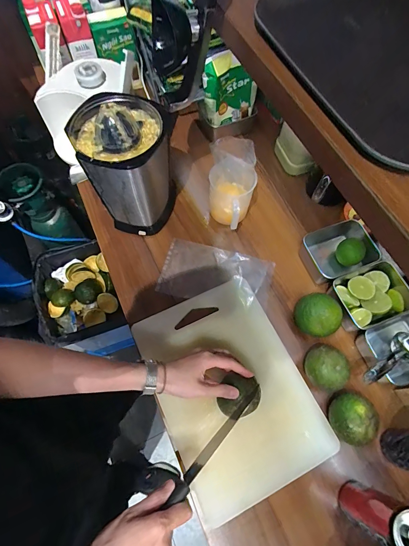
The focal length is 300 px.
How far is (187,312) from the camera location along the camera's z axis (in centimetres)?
59.3

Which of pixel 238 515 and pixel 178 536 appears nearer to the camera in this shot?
pixel 238 515

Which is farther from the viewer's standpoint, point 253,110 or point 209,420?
point 253,110

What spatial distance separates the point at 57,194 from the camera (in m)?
1.167

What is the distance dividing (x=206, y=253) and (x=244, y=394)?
307 mm

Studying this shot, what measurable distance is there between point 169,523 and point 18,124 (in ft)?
3.922

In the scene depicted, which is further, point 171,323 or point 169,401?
point 171,323

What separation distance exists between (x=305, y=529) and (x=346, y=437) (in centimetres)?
15.2

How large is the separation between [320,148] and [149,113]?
344mm

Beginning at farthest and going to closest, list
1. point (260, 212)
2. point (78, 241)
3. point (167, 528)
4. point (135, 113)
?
point (78, 241) > point (260, 212) > point (135, 113) > point (167, 528)

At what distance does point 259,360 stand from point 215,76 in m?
0.601

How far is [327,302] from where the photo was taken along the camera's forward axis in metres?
0.530

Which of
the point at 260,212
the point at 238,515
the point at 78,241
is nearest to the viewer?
the point at 238,515

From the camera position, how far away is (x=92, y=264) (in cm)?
117.2

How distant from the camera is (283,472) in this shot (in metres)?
0.486

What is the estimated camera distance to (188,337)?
0.573m

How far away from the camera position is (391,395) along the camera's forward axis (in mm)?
553

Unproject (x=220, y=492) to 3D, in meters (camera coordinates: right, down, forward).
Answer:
(0.025, 0.350, 0.478)

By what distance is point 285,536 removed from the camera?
0.460 m

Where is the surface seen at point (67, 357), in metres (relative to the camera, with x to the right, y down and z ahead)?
(-0.169, 0.104, 0.370)

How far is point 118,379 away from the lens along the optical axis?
0.398 meters

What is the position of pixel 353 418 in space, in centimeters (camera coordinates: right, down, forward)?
(23.7, 23.1, 47.5)

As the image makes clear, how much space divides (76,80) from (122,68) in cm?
11.9
